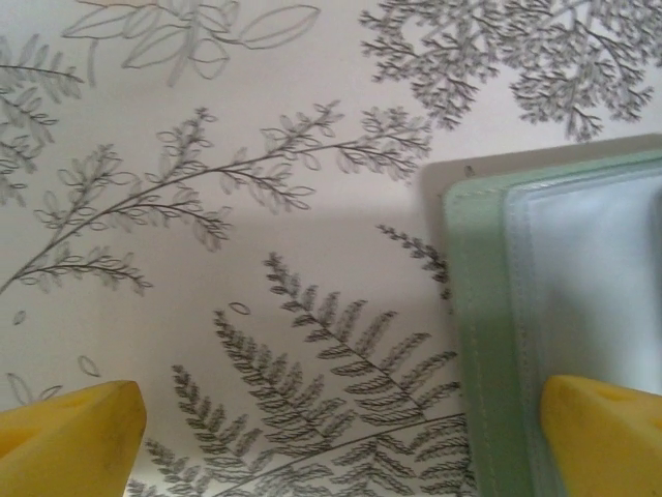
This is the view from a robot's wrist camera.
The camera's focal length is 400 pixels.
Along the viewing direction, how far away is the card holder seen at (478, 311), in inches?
It's roughly 3.9 in from the lens.

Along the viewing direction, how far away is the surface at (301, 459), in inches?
It's roughly 4.0 in from the lens.

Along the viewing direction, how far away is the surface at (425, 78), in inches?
It's roughly 3.8 in from the lens.

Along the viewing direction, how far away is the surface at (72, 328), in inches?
It's roughly 4.1 in from the lens.

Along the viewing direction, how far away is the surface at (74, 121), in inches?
It's roughly 4.0 in from the lens.

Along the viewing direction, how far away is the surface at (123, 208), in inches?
It's roughly 4.0 in from the lens.

